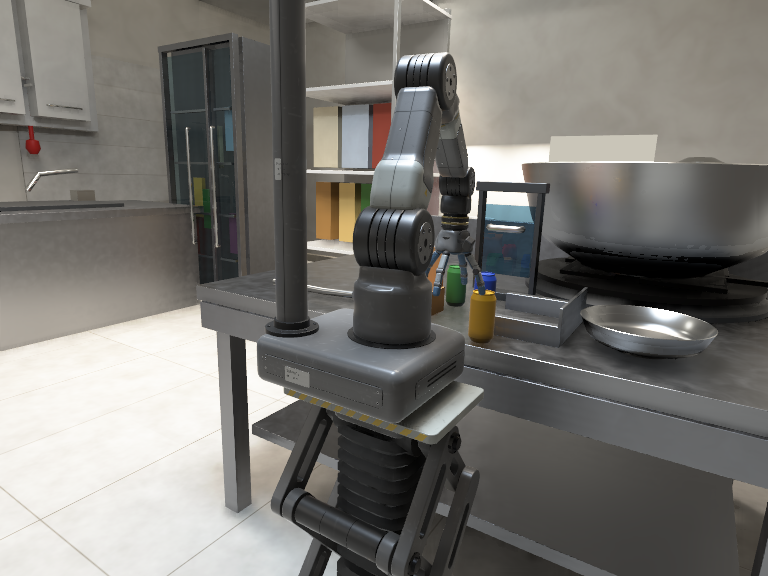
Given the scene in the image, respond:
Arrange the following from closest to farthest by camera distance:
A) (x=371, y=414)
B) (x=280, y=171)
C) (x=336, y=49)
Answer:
(x=371, y=414), (x=280, y=171), (x=336, y=49)

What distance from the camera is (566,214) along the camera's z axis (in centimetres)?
149.1

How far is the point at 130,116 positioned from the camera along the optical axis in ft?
17.541

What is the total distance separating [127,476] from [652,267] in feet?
6.988

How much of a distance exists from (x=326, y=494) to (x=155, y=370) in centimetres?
171.2

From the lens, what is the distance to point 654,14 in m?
4.509

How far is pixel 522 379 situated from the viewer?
108.0 cm

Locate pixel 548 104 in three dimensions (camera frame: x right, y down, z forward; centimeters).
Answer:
(172.3, -192.2, 513.6)

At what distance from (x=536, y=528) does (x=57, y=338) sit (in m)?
3.674

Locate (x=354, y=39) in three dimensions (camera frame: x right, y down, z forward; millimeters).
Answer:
(-253, -2135, 4214)

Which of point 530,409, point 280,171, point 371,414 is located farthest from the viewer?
point 530,409

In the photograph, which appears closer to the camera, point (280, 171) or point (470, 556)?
point (280, 171)

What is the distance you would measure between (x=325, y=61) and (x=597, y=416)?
21.527ft

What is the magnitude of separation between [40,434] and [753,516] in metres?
3.108

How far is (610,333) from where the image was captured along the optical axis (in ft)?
3.474

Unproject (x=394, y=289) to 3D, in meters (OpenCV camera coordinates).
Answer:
(0.016, 0.002, 0.737)

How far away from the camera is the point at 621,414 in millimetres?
974

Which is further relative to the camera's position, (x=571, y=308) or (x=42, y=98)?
(x=42, y=98)

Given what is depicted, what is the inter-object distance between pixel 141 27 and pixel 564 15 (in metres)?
4.462

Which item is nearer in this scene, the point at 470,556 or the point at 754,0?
the point at 470,556

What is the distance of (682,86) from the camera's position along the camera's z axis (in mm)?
4489

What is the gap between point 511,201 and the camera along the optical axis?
552.5 centimetres

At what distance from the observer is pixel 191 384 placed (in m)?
2.931
